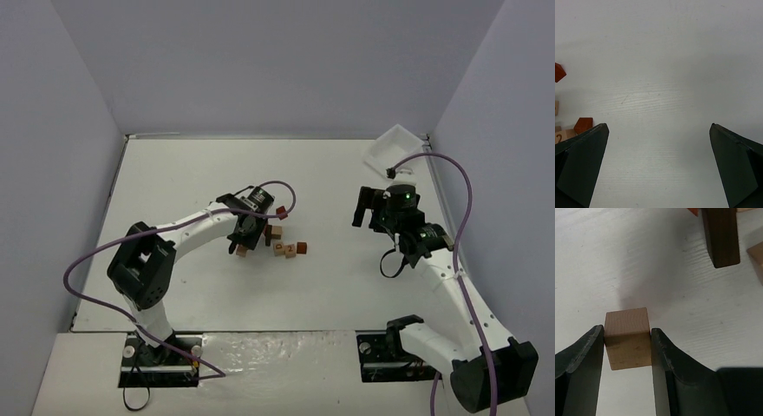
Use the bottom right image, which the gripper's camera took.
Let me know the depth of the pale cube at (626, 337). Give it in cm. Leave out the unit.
14.4
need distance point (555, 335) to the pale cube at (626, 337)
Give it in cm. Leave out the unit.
9.6
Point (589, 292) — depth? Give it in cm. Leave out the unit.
17.9
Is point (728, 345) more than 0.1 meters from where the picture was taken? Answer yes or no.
yes
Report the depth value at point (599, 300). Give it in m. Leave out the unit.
0.182
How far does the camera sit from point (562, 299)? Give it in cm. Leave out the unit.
18.3
